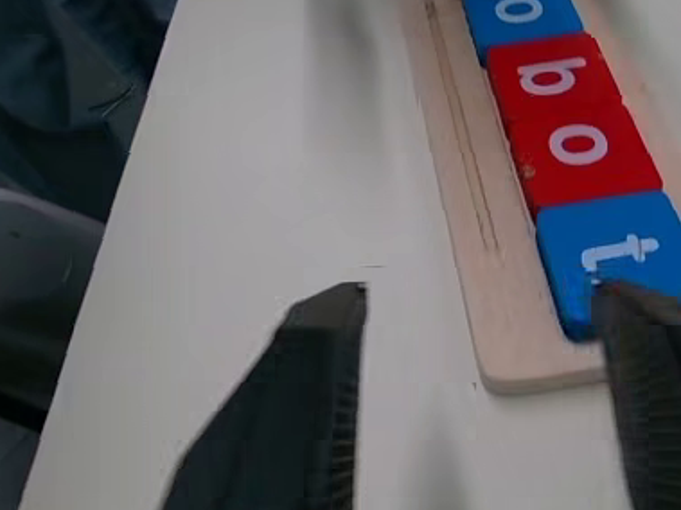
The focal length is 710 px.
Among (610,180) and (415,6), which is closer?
(610,180)

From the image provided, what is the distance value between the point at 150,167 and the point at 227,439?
149mm

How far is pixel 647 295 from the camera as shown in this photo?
84 millimetres

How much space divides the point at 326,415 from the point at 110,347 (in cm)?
11.8

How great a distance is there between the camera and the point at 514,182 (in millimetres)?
167

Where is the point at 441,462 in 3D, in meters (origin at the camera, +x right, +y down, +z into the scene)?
(0.020, 0.041, 0.139)

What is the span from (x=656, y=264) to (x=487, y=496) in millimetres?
56

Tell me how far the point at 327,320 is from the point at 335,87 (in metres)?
0.138

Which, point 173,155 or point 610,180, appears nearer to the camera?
point 610,180

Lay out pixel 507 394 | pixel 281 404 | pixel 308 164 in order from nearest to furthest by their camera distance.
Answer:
pixel 281 404
pixel 507 394
pixel 308 164

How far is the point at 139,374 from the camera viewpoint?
0.551ft

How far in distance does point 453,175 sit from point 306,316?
96mm

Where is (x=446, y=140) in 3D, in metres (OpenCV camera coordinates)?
(0.027, -0.029, 0.181)

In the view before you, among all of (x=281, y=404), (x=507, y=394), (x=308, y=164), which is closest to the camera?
(x=281, y=404)

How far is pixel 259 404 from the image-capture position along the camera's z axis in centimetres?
7.1

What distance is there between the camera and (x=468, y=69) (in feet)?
0.639

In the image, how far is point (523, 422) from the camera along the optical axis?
139mm

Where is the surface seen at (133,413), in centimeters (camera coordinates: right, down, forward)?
(-4.5, 3.5, 16.3)

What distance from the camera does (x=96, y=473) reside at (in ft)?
0.514

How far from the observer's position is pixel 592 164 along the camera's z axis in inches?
6.13

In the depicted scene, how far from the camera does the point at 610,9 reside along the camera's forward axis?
205 millimetres

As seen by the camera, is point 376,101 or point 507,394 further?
point 376,101

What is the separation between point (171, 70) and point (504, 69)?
4.23 inches
